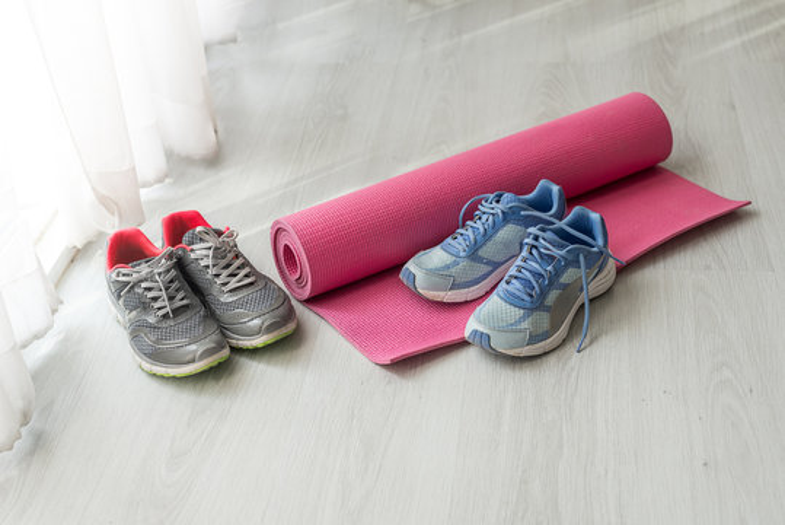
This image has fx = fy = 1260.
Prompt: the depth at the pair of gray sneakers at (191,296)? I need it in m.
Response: 1.626 meters.

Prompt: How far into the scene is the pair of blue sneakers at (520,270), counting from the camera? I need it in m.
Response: 1.599 meters.

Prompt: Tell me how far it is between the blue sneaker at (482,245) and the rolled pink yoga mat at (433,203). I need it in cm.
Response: 10.3 centimeters.

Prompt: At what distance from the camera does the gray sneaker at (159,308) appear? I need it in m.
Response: 1.596 meters.

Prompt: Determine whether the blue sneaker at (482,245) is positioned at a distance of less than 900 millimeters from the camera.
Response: No.

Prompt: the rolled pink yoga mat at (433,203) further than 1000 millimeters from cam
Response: Yes.

